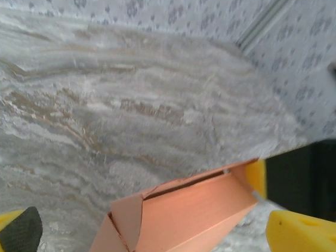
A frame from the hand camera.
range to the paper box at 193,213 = 0.173 meters
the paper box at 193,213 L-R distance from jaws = Right by 0.031 meters
